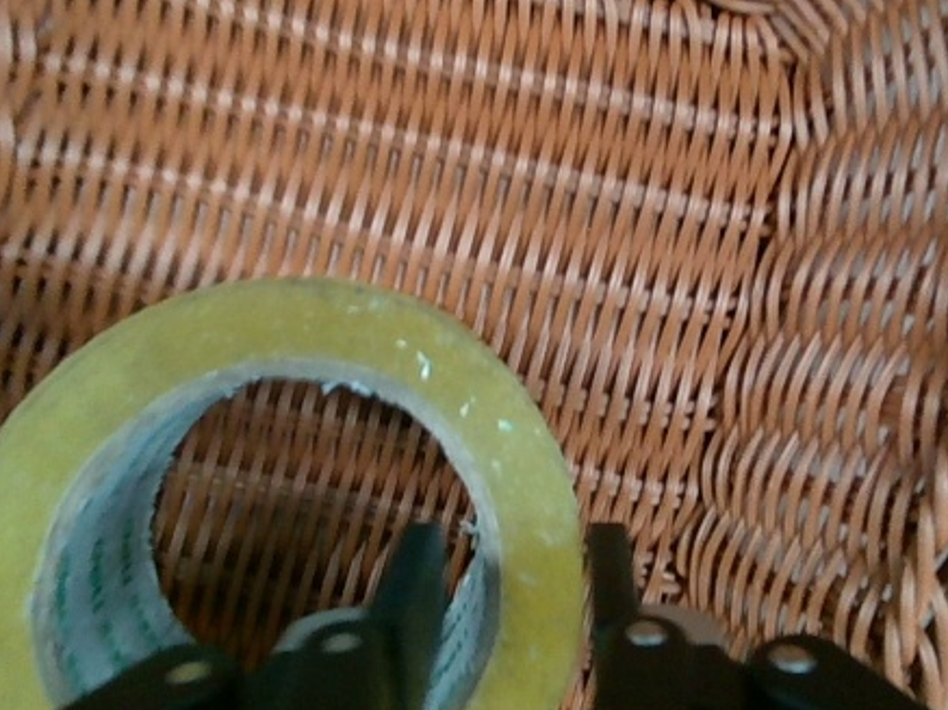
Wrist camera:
Sideways, where's the tape compared to the fingertips in metres?
Close to 0.079 metres to the left.
How much further along its pointing direction must the tool tip go to reach the level of the basket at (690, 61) in metres?
The basket is 0.050 metres ahead.
How far should the hand move laterally to line up with the basket in metres?
0.041 metres to the right or so.
